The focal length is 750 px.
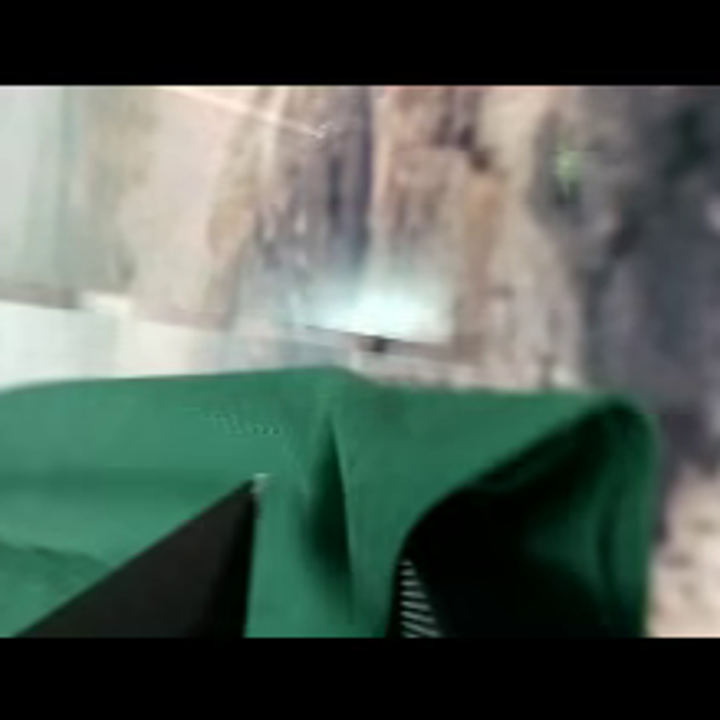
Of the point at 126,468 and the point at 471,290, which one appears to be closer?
the point at 471,290

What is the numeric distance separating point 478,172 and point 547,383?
7.0cm

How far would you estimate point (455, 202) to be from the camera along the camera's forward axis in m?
0.238

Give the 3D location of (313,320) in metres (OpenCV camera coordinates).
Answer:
(-0.018, -0.015, 0.286)

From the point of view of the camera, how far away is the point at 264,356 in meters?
0.309

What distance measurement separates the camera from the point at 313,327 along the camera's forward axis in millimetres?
286

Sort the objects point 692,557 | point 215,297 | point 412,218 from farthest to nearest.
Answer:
point 215,297 → point 412,218 → point 692,557

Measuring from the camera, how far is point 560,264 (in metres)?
0.205

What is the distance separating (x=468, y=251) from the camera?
23.0 centimetres

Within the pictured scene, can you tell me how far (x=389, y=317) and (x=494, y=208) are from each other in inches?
1.98

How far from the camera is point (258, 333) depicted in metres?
0.316

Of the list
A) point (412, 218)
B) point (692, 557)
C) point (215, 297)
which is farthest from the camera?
point (215, 297)

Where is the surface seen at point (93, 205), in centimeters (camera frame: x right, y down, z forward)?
(-17.5, -10.2, 49.2)

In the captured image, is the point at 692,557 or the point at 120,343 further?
the point at 120,343

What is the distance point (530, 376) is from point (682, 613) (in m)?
0.069

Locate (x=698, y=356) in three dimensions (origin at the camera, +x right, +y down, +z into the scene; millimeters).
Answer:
(75, -1, 173)

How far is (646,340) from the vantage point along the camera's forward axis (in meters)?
0.183

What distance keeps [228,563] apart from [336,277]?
164 mm

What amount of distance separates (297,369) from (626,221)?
135 mm

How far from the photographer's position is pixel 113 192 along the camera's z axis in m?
0.466

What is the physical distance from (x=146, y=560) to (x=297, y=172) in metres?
0.219

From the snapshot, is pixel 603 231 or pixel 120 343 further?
pixel 120 343

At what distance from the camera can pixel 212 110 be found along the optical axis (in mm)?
374
